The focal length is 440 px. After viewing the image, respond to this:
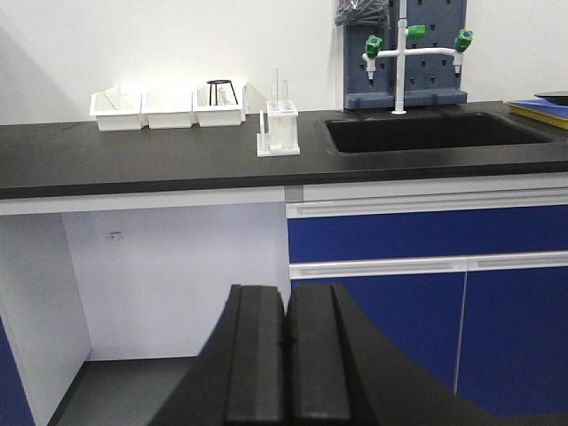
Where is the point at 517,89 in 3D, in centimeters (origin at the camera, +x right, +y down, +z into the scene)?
(83.6, -39.2, 158.4)

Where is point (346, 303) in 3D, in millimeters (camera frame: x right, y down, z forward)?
(15, 25, 105)

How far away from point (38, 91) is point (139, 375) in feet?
3.42

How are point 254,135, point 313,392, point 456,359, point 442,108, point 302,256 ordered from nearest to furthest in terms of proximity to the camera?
point 313,392
point 302,256
point 456,359
point 254,135
point 442,108

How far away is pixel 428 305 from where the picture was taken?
98.9cm

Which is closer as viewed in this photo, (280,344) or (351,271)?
(280,344)

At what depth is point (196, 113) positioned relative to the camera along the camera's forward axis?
137.1 centimetres

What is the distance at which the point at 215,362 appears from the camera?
0.08 m

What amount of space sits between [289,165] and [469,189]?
14.64 inches

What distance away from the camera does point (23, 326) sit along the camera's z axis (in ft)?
3.57

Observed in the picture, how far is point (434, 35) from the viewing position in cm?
147.5

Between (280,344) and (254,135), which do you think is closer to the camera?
(280,344)

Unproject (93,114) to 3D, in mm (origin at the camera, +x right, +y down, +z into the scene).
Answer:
(-584, -261, 1362)

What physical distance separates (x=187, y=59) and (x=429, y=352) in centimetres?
118.9

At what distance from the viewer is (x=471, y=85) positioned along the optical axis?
5.176ft

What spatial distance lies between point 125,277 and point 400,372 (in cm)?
139.0

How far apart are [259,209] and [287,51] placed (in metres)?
0.60

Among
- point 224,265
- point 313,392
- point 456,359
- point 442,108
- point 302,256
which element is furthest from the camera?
point 442,108

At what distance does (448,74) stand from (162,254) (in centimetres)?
111.9

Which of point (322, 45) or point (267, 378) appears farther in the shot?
point (322, 45)

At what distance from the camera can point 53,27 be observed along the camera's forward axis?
4.923 ft

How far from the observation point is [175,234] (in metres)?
1.31

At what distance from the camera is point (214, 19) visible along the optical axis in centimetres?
148.9
